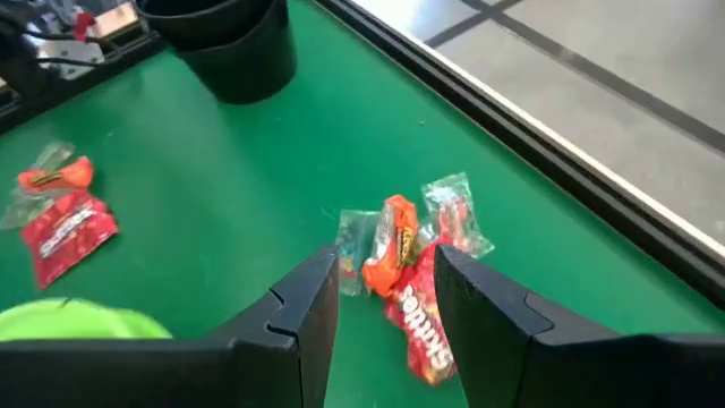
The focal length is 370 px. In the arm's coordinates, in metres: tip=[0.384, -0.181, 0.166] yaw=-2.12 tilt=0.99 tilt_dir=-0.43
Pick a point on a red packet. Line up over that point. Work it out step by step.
Red packet: at (426, 326)
Where the gripper would land: (421, 370)
Offset right in the image ≈ 0.005 m
Offset up in the image ≈ 0.024 m
Image right, in the arm's axes = (cos(yaw), sin(yaw)) = (cos(-2.12), sin(-2.12)) = (-0.522, -0.853)
Image up, in the arm's axes = (-sin(yaw), cos(yaw)) = (0.853, -0.522)
Move = offset right × image right + offset up × image up = 0.005 × (-0.522, -0.853) + 0.024 × (0.853, -0.522) = (0.018, -0.017) m
Target = tip + move = (0.384, -0.181) + (0.018, -0.017) = (0.402, -0.198) m
Distance to move = √(0.018² + (-0.017)²) = 0.025 m
Lined up before the move (within 0.02 m)? 0.025 ≥ 0.02, so no
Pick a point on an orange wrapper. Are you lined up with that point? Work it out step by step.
Orange wrapper: at (394, 254)
Where the gripper would land: (421, 370)
Offset right in the image ≈ -0.011 m
Offset up in the image ≈ 0.076 m
Image right, in the arm's axes = (cos(yaw), sin(yaw)) = (cos(-2.12), sin(-2.12)) = (-0.522, -0.853)
Image up, in the arm's axes = (-sin(yaw), cos(yaw)) = (0.853, -0.522)
Move = offset right × image right + offset up × image up = -0.011 × (-0.522, -0.853) + 0.076 × (0.853, -0.522) = (0.071, -0.030) m
Target = tip + move = (0.384, -0.181) + (0.071, -0.030) = (0.455, -0.211) m
Distance to move = √(0.071² + (-0.030)²) = 0.077 m
Lined up (within 0.02 m)? 0.077 ≥ 0.02, so no
